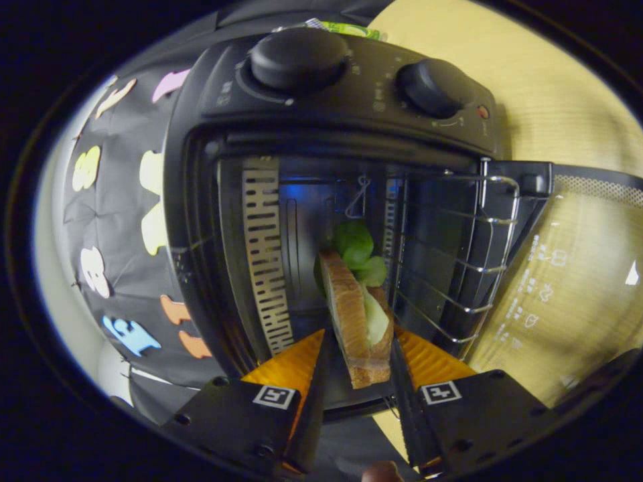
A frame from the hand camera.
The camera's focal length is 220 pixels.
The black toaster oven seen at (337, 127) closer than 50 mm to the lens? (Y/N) N
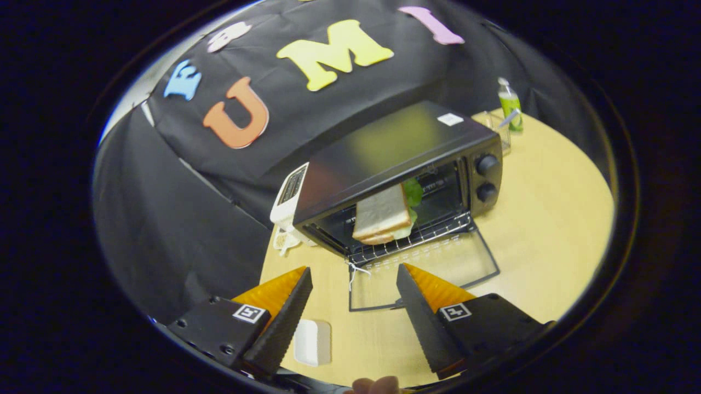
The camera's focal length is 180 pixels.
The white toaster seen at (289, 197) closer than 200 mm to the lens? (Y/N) N
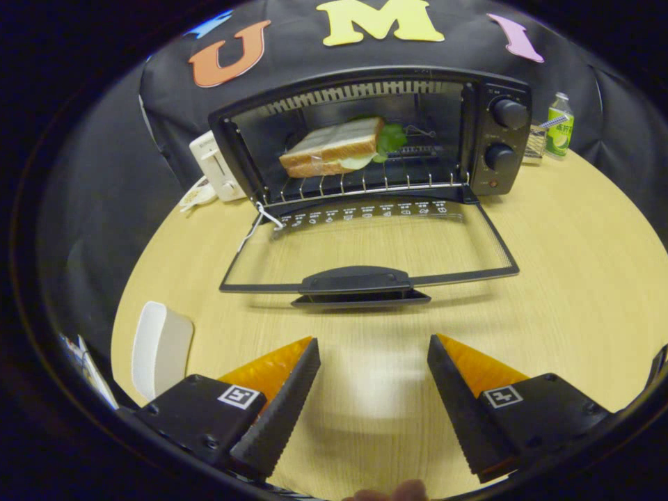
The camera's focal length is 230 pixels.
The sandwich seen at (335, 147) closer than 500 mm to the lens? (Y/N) Y
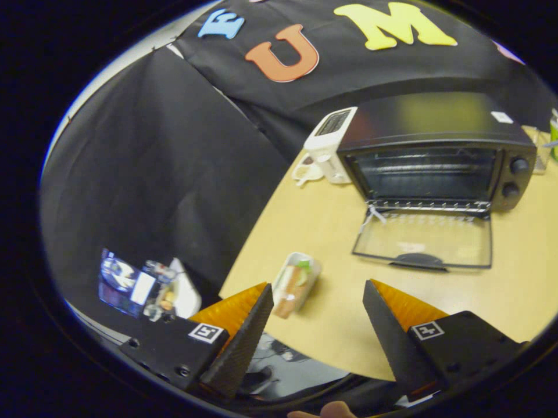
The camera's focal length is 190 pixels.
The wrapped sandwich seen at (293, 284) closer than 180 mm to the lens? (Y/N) N
